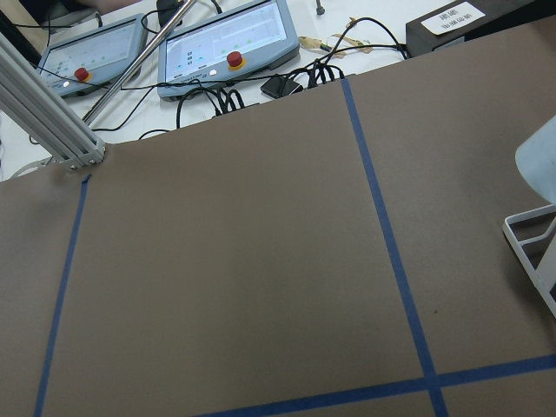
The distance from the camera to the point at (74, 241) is 53.8 cm.
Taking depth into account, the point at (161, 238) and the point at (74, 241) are 13.4 cm apart.
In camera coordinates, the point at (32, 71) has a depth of 49.3 cm.
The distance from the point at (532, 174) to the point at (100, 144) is 54.8 cm.
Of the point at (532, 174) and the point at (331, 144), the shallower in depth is the point at (532, 174).
